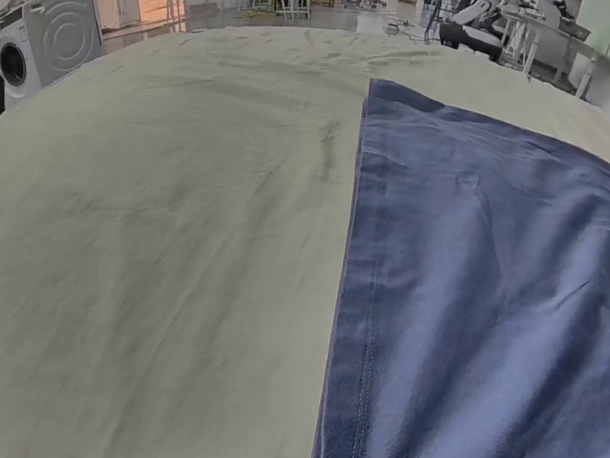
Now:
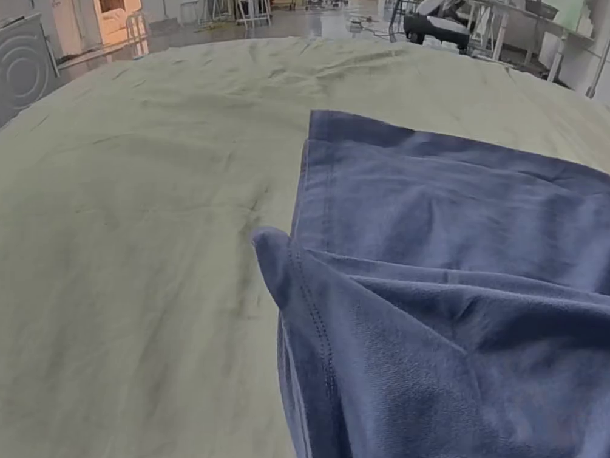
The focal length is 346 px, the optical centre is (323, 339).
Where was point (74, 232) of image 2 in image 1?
[184, 133]
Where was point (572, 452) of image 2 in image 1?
[554, 281]
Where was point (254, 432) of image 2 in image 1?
[340, 233]
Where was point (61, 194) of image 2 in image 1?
[162, 113]
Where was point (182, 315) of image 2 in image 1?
[285, 177]
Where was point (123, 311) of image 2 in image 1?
[238, 172]
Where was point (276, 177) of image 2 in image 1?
[344, 118]
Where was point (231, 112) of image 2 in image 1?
[301, 76]
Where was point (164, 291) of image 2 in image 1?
[270, 165]
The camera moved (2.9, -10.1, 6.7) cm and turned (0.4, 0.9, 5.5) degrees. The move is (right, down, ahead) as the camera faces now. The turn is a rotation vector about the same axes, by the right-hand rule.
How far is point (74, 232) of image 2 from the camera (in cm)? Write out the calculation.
Same point in image 1: (184, 133)
Lens distortion: too large to triangulate
Estimated depth: about 20.3 cm
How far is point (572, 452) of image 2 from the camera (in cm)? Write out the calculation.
Same point in image 1: (554, 281)
Lens distortion: too large to triangulate
Estimated depth: about 12.4 cm
